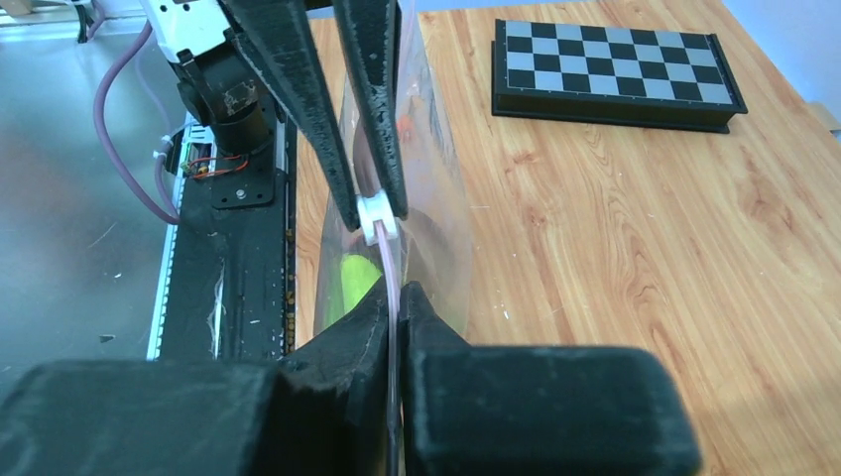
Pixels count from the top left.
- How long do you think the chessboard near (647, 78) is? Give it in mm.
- about 319 millimetres
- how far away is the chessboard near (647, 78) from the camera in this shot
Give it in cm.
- about 55.7 centimetres
